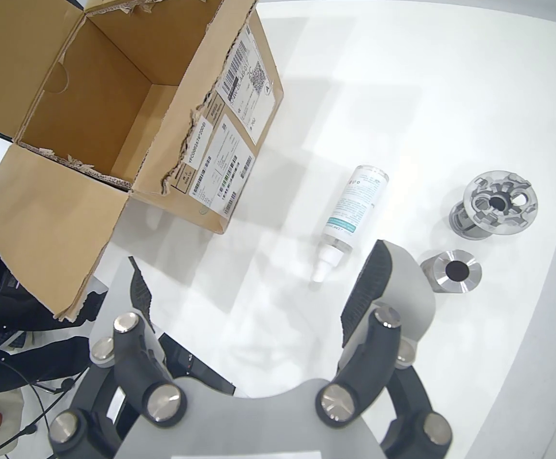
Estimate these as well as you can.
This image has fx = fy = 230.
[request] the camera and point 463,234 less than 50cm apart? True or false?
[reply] True.
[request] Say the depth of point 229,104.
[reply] 24.9cm.
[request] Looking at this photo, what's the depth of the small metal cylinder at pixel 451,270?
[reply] 21.1cm.
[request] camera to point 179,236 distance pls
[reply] 36.5cm.
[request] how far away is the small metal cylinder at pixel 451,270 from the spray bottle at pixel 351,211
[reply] 10.5cm.
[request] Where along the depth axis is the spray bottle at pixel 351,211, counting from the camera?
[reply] 26.2cm.
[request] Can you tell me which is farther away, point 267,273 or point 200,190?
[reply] Point 267,273.
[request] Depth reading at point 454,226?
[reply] 25.6cm.
